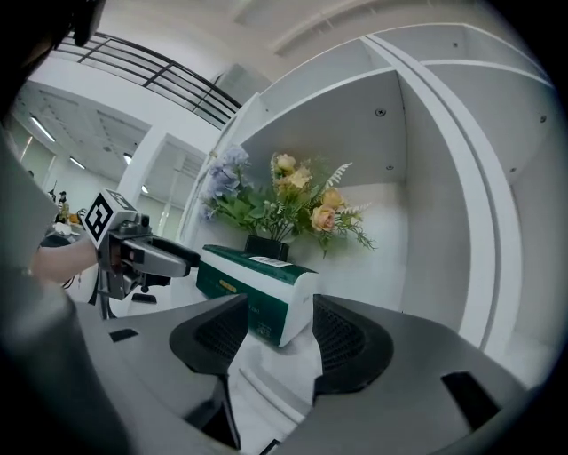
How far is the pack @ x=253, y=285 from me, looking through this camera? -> About 126 millimeters
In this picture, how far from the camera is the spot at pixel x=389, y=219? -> About 243 millimeters
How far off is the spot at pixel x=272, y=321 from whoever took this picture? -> About 106 millimeters
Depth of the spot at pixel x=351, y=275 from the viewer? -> About 263 millimeters
